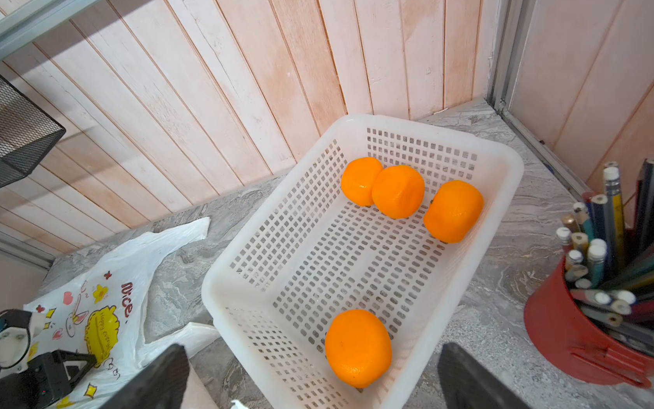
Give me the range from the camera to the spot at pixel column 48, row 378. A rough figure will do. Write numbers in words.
three hundred forty-seven millimetres

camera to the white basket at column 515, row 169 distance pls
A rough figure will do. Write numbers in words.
two hundred ninety millimetres

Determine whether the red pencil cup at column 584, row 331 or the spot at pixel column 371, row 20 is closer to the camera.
the red pencil cup at column 584, row 331

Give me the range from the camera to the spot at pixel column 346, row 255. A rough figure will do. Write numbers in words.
four hundred nine millimetres

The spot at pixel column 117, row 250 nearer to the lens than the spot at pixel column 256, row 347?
no

